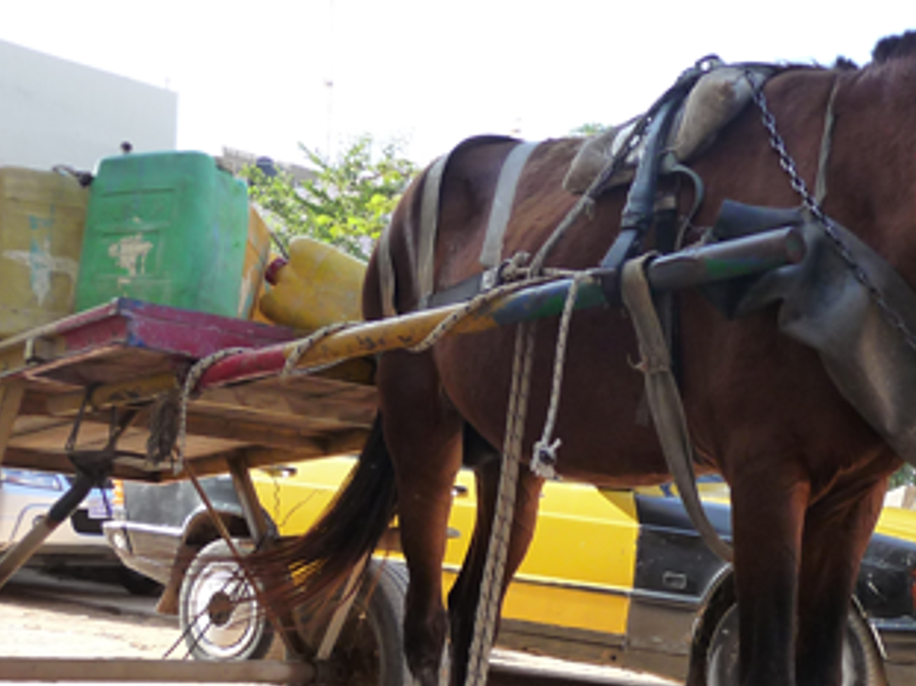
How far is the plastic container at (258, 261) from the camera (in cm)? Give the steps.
Opposite edges: (257, 208), (245, 319)
Actual size ≈ 37.5 cm
Apparent size = √((257 - 245)² + (319 - 208)²) = 112 px
Focal length ≈ 1410 px
Depth = focal length × actual size / apparent size = 1410 × 37.5 / 112 = 472.1 cm
